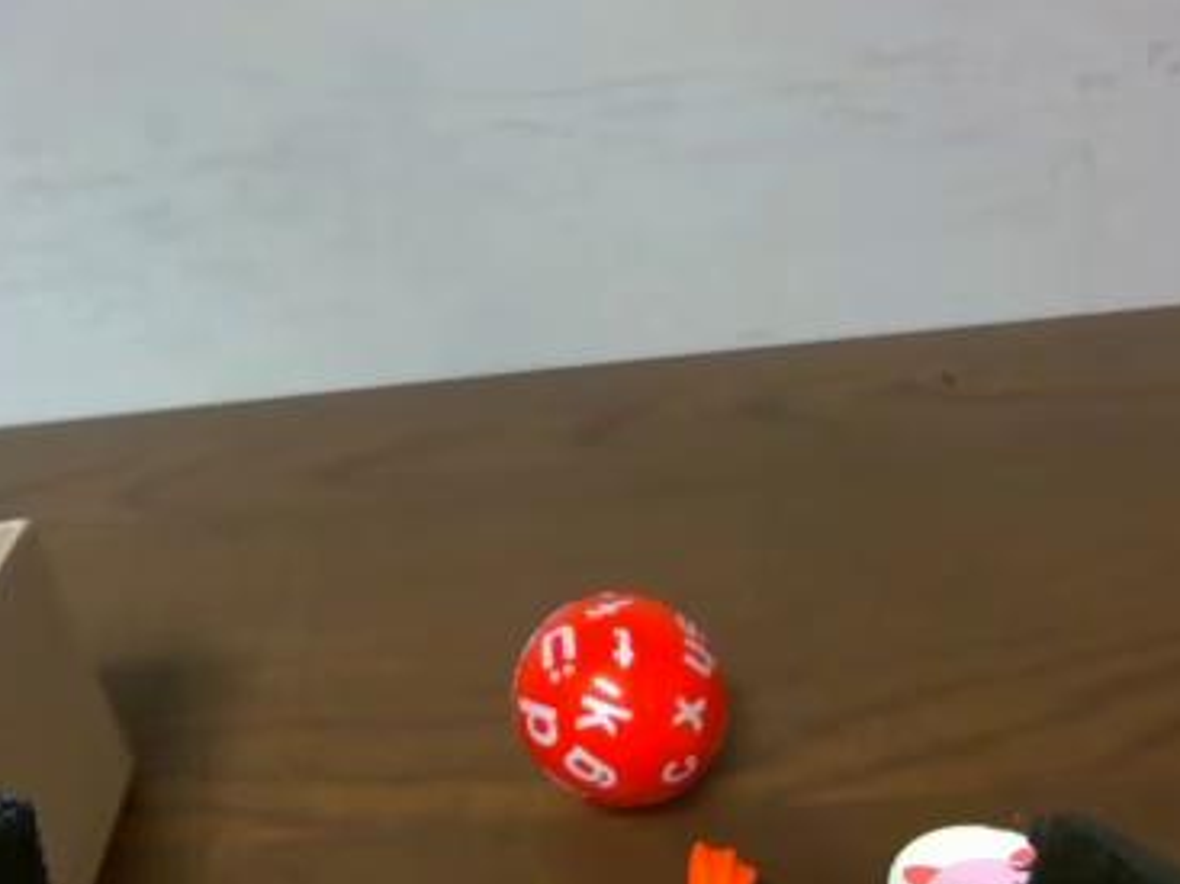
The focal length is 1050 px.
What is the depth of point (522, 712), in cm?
30.2
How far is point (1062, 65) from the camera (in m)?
0.52
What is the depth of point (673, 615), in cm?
30.1
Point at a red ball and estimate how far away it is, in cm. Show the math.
Pixel: (618, 686)
Edge pixels: (620, 596), (620, 805)
Apparent span = 805 - 596 = 209 px
Actual span ≈ 5.9 cm
Distance from the camera = focal length × actual span / apparent span = 1050 × 5.9 / 209 = 29.6 cm
